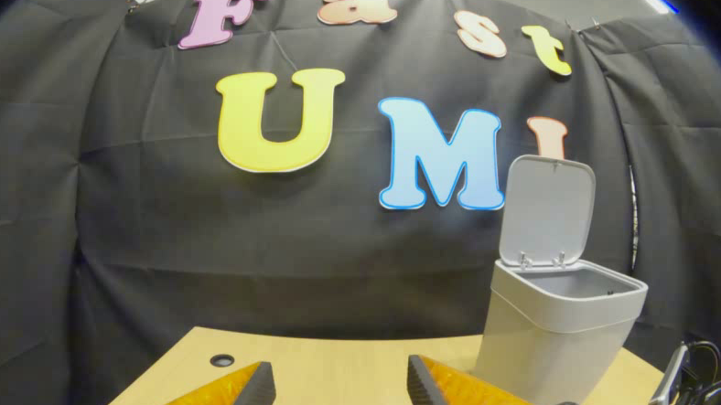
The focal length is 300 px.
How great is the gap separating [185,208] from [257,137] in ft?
1.00

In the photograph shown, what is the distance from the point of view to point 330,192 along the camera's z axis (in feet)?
2.45

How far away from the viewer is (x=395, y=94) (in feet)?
2.55

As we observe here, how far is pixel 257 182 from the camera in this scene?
733 mm

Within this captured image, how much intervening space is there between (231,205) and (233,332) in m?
0.42

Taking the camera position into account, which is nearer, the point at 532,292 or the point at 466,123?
the point at 532,292

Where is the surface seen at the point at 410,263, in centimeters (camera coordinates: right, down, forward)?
(13.5, 18.1, 75.2)

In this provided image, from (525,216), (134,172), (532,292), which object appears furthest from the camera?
(134,172)

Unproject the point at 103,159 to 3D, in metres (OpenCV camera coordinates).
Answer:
(-0.845, -0.205, 0.695)

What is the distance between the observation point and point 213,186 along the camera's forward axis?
2.372 ft

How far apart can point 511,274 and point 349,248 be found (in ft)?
1.42

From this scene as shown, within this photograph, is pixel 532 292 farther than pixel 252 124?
No

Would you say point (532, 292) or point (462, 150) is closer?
point (532, 292)

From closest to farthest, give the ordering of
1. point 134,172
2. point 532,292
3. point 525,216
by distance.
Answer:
point 532,292 < point 525,216 < point 134,172

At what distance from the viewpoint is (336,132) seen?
0.76 m

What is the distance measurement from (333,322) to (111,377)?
1.03 metres

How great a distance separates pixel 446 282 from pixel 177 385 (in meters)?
0.73

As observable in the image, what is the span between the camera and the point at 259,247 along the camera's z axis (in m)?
0.73

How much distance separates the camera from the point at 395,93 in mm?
778

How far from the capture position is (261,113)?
0.74 m

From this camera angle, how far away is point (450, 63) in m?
0.80

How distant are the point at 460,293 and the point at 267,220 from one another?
579 mm

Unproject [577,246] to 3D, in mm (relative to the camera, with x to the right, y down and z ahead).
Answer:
(466, 84, 491)
